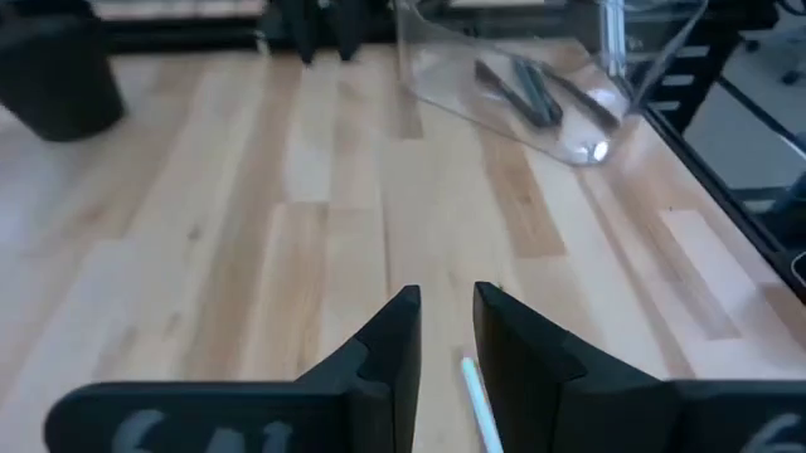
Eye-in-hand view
depth of the pencil at (476,397) ... 22.6 centimeters
L/R of the pencil at (476,397) w.r.t. gripper ... right
tool-frame up/down offset to the pencil at (476,397) ... 10.9 centimeters down
